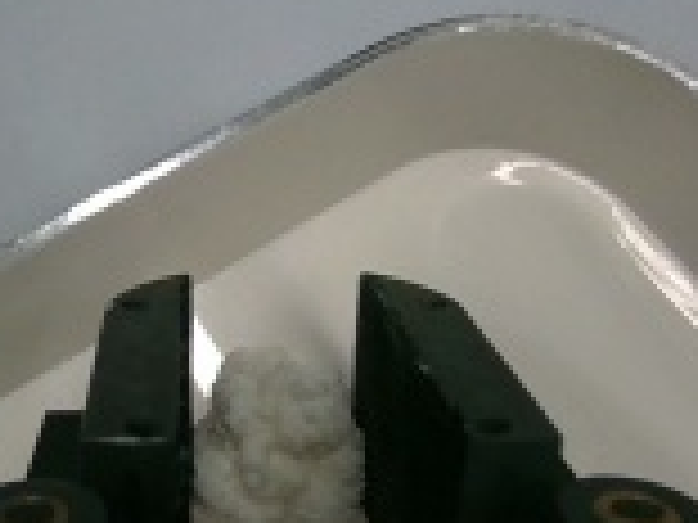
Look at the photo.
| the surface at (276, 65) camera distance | 143 mm |
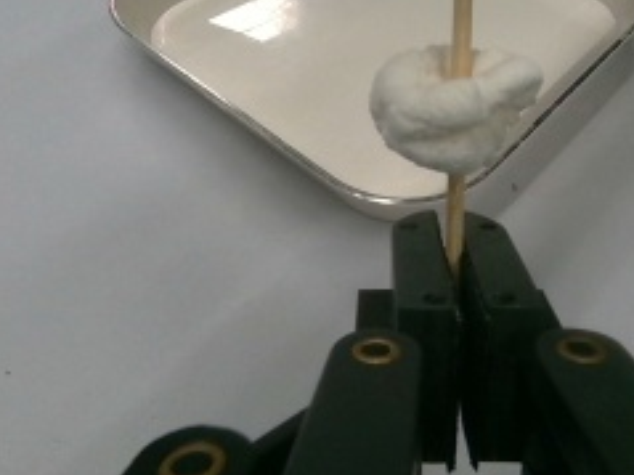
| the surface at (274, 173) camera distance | 176 mm |
